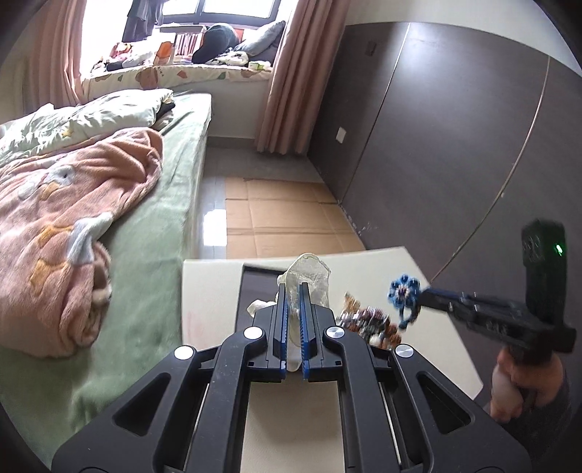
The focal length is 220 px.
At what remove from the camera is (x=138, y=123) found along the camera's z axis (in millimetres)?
520

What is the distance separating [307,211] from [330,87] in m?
1.013

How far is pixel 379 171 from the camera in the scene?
1029 millimetres

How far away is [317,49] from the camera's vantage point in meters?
1.158

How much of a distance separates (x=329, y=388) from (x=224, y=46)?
87.21 inches

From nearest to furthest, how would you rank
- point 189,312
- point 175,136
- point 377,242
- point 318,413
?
point 318,413 → point 189,312 → point 175,136 → point 377,242

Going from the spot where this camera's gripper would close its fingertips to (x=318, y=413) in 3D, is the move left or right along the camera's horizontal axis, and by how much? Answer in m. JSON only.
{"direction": "right", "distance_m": 0.032}

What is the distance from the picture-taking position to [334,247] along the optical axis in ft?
3.602

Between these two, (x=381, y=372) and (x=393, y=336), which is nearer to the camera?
(x=381, y=372)

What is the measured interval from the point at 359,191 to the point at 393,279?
0.896m

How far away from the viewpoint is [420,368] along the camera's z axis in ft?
0.175

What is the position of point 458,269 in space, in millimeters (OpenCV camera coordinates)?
(590, 127, 622)

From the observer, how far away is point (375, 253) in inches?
16.83

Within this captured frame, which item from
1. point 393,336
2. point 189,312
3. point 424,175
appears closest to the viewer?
point 189,312

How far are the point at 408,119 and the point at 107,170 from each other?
109.0cm

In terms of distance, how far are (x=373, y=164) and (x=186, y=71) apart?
1.410 metres

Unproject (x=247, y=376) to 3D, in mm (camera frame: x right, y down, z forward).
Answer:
(-15, 49, 65)

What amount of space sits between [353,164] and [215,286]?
1.167 m

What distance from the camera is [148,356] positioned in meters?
0.199

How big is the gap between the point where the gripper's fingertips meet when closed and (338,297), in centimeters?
22.6

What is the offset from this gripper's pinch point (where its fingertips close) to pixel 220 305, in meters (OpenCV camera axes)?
(-0.094, 0.062, 0.146)

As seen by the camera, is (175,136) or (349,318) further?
(175,136)

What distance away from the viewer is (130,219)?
13.53 inches

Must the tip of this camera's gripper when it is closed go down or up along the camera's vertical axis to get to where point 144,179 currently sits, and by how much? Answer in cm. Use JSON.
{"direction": "up", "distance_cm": 15.5}

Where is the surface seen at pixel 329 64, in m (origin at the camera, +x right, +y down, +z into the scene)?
(0.280, -1.224, 1.273)

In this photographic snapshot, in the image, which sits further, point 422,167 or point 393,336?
point 422,167

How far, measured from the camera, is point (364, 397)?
4.8cm
